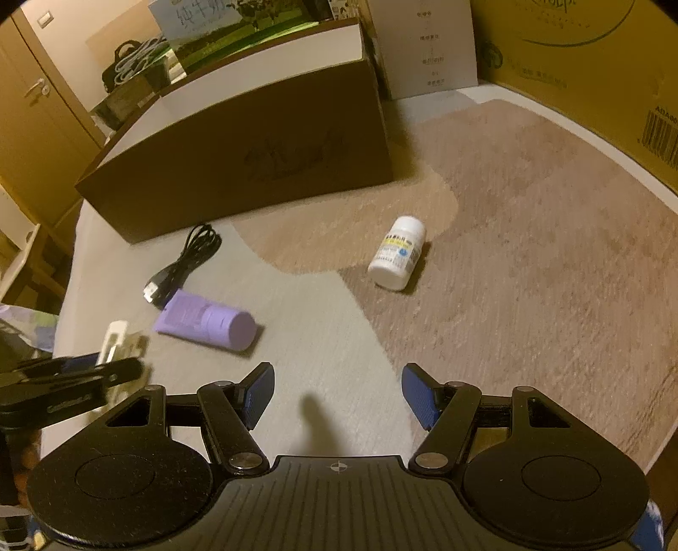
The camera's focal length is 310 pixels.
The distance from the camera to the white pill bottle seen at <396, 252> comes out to 7.8 in.
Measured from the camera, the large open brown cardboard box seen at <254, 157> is 9.7 in away.
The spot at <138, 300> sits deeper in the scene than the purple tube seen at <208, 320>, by 3.1 in.
